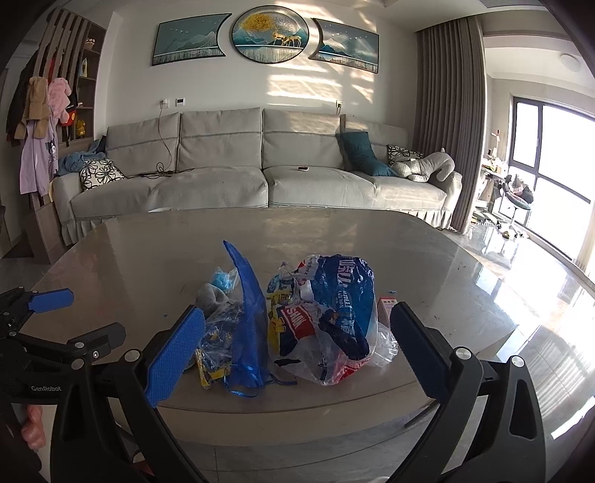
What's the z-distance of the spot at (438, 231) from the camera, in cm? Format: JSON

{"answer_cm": 72.3}

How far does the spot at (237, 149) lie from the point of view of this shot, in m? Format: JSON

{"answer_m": 1.738}

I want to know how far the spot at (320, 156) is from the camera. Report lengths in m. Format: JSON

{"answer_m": 1.886}

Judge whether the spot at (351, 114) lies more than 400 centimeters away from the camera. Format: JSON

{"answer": false}

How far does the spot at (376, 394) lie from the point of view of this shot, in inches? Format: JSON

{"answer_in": 8.9}

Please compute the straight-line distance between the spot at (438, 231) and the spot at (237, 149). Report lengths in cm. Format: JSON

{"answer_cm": 161.3}

